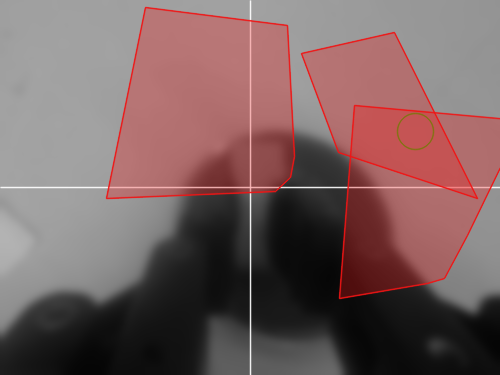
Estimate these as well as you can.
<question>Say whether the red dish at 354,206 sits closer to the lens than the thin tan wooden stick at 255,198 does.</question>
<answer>Nope.</answer>
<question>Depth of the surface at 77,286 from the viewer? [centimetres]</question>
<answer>11.8 cm.</answer>
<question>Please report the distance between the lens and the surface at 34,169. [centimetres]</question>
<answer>13.2 cm.</answer>
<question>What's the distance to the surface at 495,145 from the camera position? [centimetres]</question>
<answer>16.7 cm.</answer>
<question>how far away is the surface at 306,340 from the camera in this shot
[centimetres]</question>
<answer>10.9 cm.</answer>
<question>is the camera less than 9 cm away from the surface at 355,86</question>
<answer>Nope.</answer>
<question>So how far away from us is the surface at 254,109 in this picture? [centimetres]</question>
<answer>15.7 cm.</answer>
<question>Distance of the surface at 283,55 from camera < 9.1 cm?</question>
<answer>Nope.</answer>
